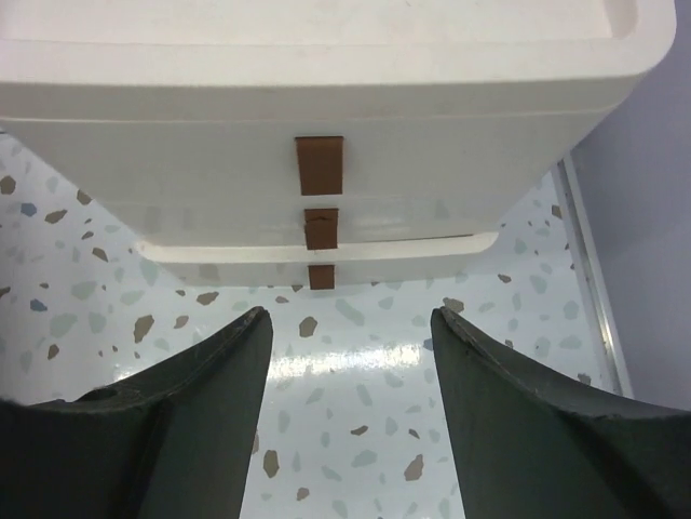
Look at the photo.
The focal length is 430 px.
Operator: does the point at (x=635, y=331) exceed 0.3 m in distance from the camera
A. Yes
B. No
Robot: A. Yes
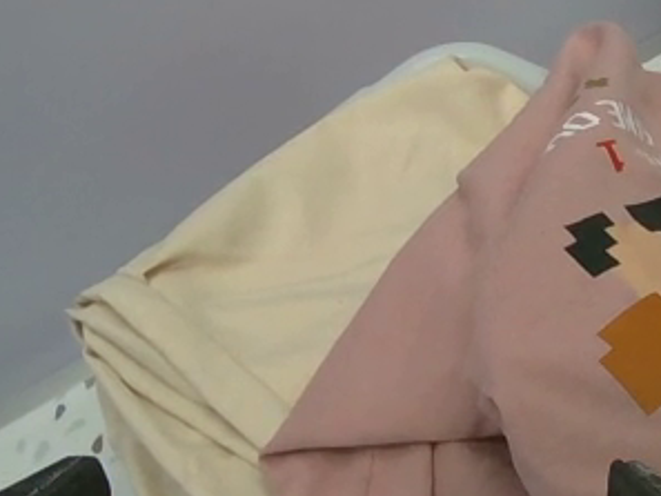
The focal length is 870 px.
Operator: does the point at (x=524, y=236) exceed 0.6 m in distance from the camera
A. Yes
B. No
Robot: B. No
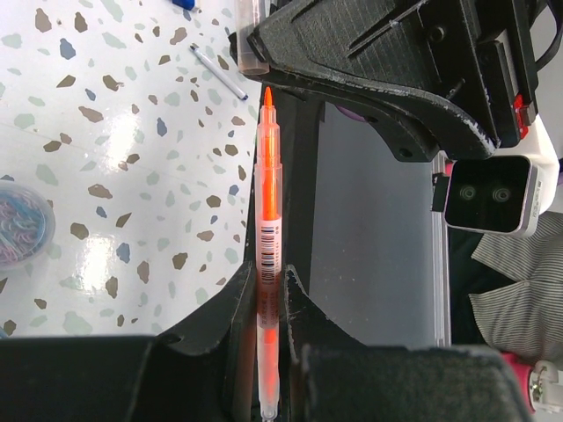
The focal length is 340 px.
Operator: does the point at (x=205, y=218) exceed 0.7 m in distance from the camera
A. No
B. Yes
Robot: A. No
